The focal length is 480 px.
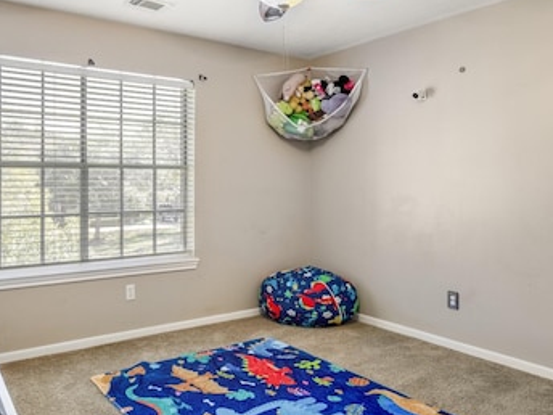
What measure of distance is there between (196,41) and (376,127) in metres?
1.68

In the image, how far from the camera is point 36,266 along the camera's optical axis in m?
3.26

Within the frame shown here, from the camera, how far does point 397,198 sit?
4088 mm

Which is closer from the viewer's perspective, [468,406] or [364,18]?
[468,406]

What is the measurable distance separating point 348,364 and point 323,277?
1.03 m

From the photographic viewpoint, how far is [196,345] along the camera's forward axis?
11.7ft

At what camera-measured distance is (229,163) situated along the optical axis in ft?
13.8

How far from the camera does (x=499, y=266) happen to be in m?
3.48

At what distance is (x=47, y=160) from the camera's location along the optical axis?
326 cm

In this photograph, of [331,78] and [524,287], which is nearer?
[524,287]

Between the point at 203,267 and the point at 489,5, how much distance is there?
286cm

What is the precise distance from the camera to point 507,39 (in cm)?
340

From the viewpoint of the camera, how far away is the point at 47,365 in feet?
9.93

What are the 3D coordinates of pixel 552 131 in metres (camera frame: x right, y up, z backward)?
(1.68, 0.47, -3.21)

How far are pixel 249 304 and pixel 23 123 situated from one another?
96.4 inches

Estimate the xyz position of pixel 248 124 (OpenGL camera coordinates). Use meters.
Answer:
(-0.27, 0.74, -4.32)

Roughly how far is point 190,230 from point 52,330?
1335mm

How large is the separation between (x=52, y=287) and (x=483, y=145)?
10.4ft

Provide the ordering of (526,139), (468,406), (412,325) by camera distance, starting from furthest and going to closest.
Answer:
(412,325) → (526,139) → (468,406)

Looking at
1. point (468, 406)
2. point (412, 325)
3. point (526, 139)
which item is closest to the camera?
point (468, 406)

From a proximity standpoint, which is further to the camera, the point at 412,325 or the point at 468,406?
the point at 412,325

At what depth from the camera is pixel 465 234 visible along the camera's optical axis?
12.0 ft

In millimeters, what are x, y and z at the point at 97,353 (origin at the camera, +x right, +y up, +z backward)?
(-1276, -1031, -3297)
